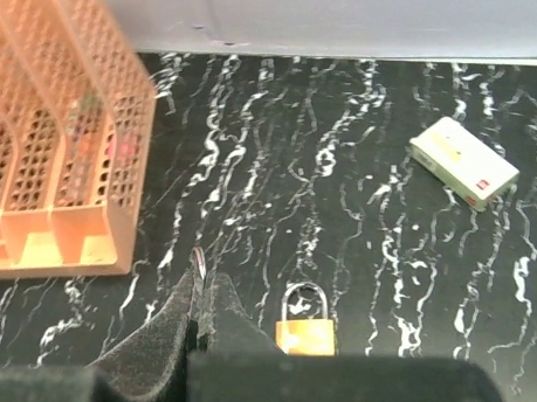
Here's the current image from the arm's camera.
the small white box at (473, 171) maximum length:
0.12m
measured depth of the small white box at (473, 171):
0.59m
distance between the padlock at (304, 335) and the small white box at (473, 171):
0.28m
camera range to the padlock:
0.58m
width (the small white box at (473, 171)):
0.07m
